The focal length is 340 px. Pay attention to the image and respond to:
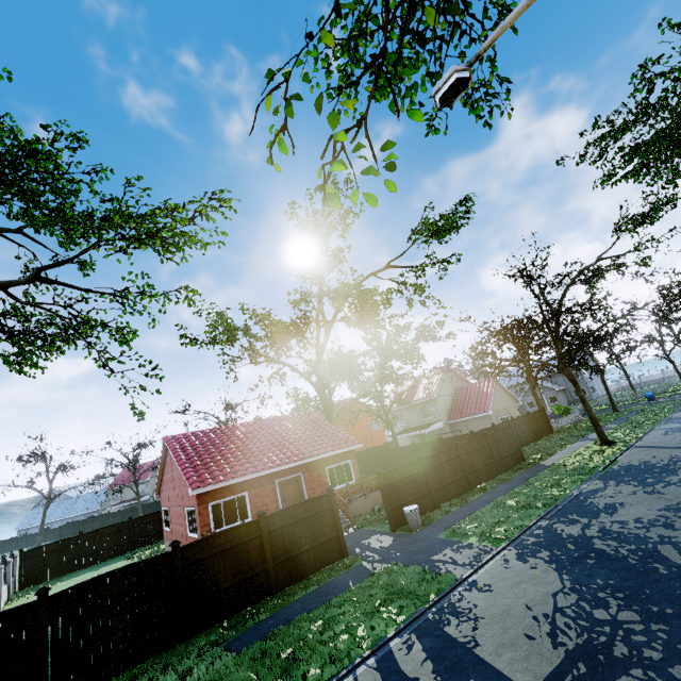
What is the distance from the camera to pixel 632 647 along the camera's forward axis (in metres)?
5.68

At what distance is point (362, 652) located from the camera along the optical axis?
24.3 feet

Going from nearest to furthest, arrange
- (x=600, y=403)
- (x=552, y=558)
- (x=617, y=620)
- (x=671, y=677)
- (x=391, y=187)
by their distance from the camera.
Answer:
(x=391, y=187) < (x=671, y=677) < (x=617, y=620) < (x=552, y=558) < (x=600, y=403)

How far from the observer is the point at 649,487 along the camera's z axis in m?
12.6

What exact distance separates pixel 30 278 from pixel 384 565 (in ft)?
68.7

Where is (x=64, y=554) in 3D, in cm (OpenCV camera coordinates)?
(-2022, 1570, 2494)

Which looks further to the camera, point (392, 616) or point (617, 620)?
point (392, 616)

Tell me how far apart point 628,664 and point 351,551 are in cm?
969

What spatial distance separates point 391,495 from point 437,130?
14067 millimetres

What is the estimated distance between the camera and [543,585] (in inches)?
320

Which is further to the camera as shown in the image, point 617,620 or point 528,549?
point 528,549

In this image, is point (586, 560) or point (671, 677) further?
point (586, 560)

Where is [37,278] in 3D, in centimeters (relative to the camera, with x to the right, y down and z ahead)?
(-1528, -314, 1719)

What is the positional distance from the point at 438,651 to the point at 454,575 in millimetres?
3075

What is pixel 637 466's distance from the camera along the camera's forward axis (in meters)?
15.6

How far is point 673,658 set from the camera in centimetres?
528

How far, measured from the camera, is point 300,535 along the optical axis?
40.7 feet

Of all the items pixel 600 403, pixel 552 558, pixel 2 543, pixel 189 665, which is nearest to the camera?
pixel 189 665

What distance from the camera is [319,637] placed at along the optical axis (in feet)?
26.9

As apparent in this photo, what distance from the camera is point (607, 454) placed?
62.3 ft

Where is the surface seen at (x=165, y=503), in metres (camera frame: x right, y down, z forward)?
(-11.61, 10.83, 22.58)

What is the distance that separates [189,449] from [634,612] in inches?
761

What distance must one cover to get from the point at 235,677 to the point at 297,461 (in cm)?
1214
